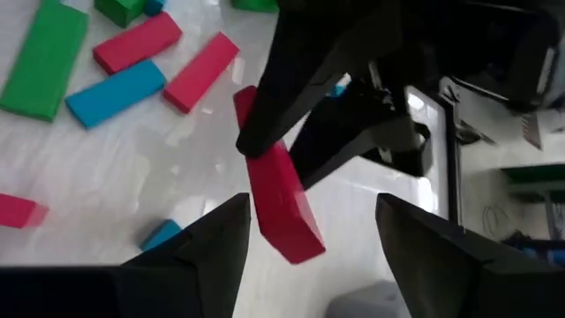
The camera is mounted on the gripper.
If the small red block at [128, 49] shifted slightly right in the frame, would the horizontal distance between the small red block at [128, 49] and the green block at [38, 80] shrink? no
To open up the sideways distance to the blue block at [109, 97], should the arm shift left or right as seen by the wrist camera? right
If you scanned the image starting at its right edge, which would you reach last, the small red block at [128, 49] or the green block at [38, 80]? the green block
